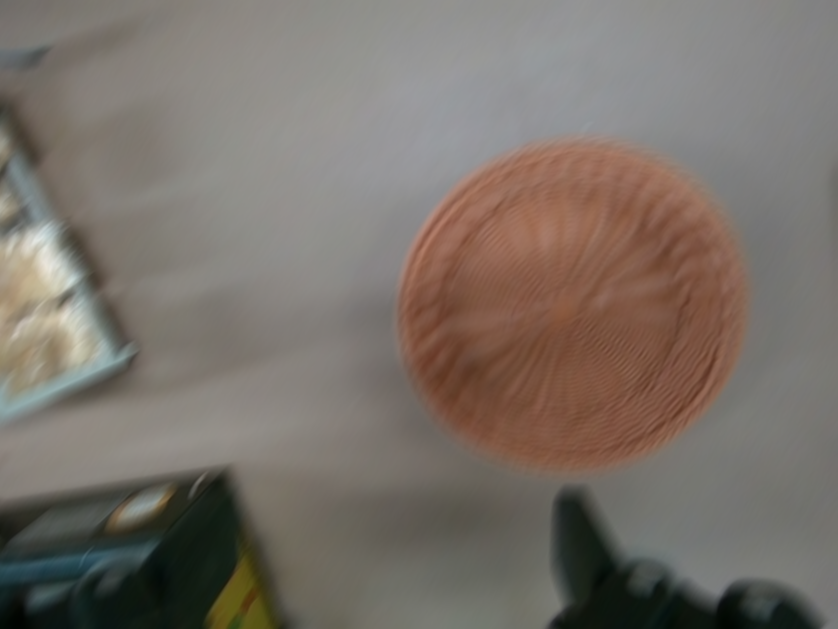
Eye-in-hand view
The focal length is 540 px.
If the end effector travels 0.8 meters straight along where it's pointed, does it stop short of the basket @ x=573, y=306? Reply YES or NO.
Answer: NO
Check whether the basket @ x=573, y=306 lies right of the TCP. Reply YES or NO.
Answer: YES
